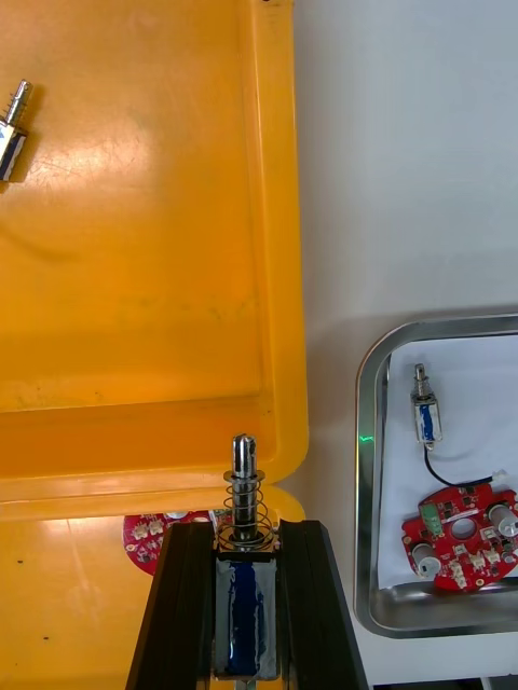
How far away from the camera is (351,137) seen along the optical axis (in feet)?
0.76

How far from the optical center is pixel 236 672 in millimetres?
87

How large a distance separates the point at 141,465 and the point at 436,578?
25.4 centimetres

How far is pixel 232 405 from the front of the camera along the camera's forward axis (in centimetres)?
27.5

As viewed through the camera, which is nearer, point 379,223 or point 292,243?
point 292,243

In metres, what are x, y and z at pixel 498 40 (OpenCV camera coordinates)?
(0.129, -0.153, 0.218)

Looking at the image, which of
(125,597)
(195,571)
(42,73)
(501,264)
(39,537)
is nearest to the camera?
(195,571)

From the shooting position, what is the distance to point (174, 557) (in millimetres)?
88

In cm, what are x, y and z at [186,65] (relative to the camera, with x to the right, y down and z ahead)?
(-3.3, -14.0, 21.8)

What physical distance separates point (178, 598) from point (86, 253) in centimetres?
21.4

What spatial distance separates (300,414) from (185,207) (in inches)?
5.20

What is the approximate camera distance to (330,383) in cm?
28.1

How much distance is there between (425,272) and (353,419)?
4.27 inches

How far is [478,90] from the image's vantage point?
22.5 cm

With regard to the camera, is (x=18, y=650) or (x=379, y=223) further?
(x=18, y=650)

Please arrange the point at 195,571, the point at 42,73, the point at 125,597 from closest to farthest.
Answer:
the point at 195,571 → the point at 42,73 → the point at 125,597

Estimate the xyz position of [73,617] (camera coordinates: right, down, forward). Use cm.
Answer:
(-14.5, 23.4, 34.6)

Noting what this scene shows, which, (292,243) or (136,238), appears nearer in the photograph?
(292,243)

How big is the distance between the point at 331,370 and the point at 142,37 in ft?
0.71

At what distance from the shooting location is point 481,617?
0.32 m

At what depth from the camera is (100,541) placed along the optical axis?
31.9cm

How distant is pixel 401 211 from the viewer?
0.805 feet

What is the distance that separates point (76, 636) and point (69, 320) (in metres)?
0.28
